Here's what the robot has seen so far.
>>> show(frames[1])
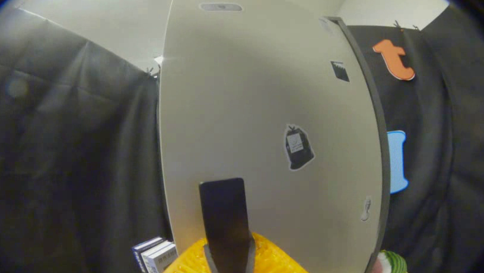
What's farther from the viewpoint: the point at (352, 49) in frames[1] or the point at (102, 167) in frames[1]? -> The point at (102, 167) in frames[1]
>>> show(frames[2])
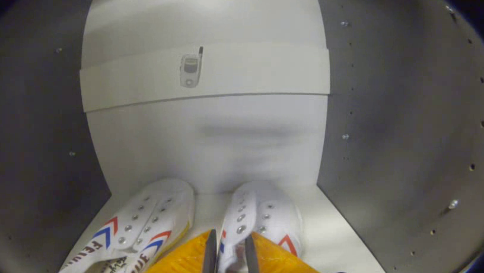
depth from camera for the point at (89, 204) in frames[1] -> 54.9 centimeters
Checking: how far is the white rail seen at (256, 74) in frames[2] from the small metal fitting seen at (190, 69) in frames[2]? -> 7.9 centimeters
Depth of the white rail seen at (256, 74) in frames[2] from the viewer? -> 22.5 centimeters
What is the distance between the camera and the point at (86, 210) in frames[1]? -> 52.4 centimeters
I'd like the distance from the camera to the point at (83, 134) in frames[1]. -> 58.9 centimeters
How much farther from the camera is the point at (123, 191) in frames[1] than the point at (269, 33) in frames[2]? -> 49.9 centimeters
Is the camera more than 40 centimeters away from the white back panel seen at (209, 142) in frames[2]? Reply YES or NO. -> NO
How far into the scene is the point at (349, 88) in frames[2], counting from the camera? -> 18.7 centimeters
